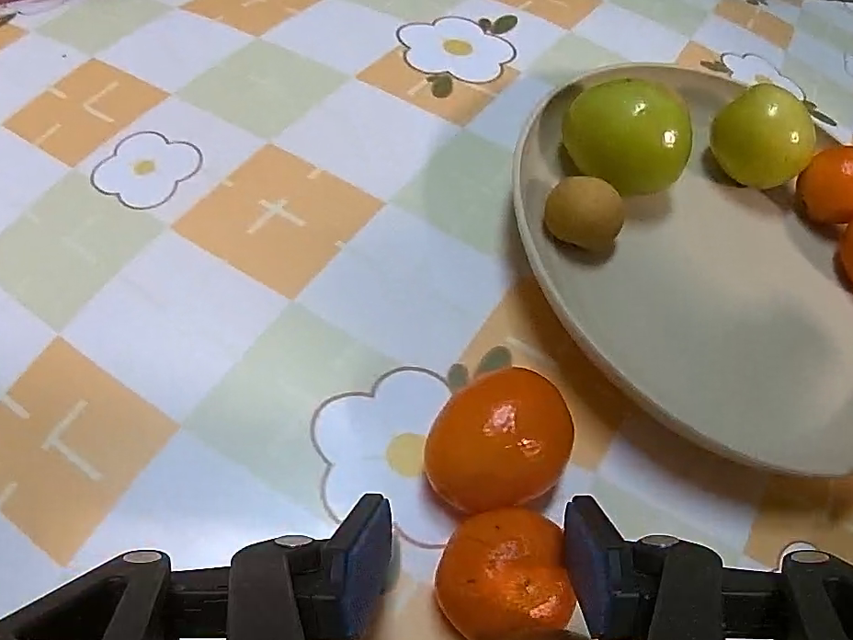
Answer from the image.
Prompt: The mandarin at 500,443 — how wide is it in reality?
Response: about 4.3 cm

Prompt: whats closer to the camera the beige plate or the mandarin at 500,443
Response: the mandarin

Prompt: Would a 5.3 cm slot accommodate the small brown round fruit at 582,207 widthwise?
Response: yep

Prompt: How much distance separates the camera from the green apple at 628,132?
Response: about 23.8 cm

